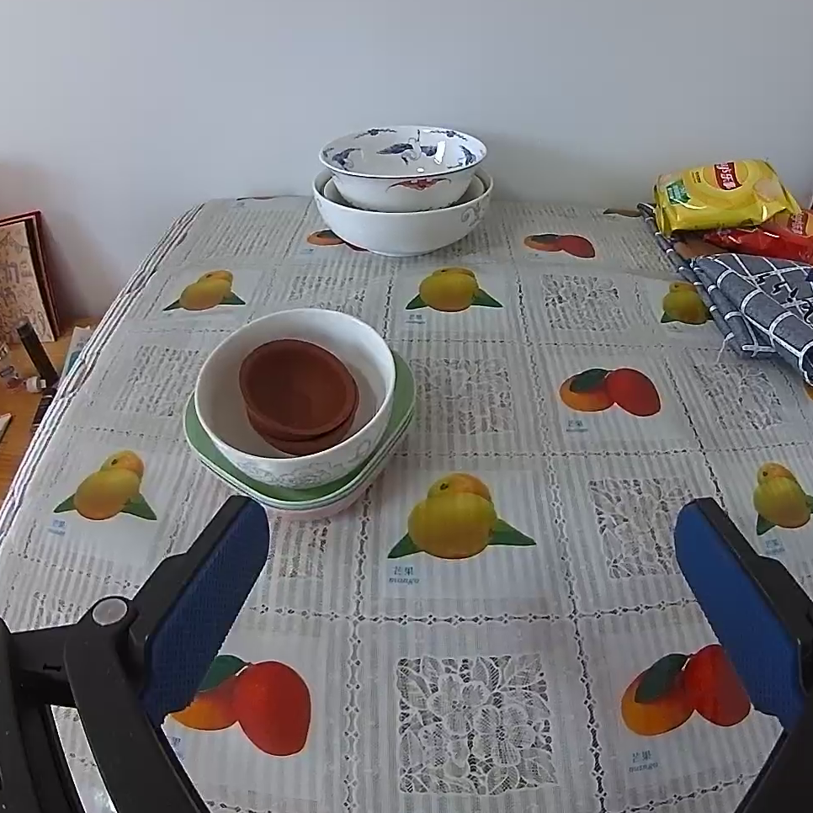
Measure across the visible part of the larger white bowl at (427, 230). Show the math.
Actual size ~ 16.8 cm
Edge pixels: (321, 214), (486, 212)
Size in the image = sqrt((486 - 321)**2 + (214 - 212)**2) = 165 px
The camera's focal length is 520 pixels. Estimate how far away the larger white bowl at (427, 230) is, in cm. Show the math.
Distance = focal length * actual size / size in the image = 520 * 16.8 / 165 = 52.9 cm
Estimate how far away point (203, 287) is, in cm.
47.6
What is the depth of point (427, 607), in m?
0.264
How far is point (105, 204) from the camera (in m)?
0.606
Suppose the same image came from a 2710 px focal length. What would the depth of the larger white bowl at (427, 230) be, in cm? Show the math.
Distance = focal length * actual size / size in the image = 2710 * 16.8 / 165 = 275.9 cm
